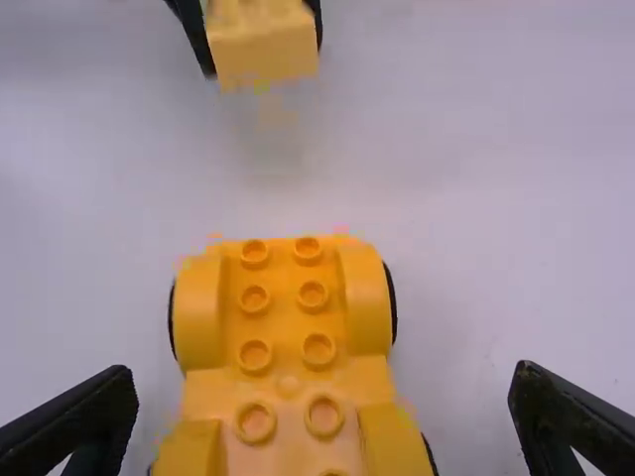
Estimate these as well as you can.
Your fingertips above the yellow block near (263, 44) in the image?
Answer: no
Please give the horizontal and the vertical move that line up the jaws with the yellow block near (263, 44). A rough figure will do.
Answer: 18 mm left, then 76 mm up
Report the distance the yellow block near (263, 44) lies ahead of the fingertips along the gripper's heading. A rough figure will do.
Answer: approx. 61 mm
